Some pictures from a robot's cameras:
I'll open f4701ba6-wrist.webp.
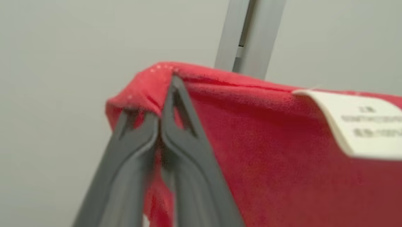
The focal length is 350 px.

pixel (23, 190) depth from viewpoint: 17 inches
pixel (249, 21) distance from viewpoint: 19 inches
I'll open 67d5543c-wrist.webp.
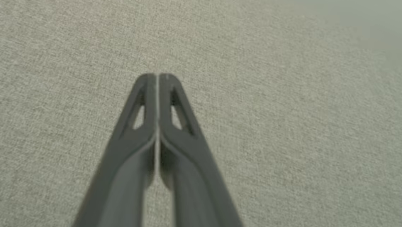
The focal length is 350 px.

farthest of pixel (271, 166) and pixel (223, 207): Pixel (271, 166)
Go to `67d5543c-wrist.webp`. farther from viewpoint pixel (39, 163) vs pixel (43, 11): Pixel (43, 11)
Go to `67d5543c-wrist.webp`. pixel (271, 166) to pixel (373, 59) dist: 10 inches
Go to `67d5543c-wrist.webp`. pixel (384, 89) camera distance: 15 inches
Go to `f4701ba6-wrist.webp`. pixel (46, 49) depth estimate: 15 inches
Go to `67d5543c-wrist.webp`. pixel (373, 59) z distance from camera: 16 inches
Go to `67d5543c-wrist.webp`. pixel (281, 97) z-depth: 11 inches
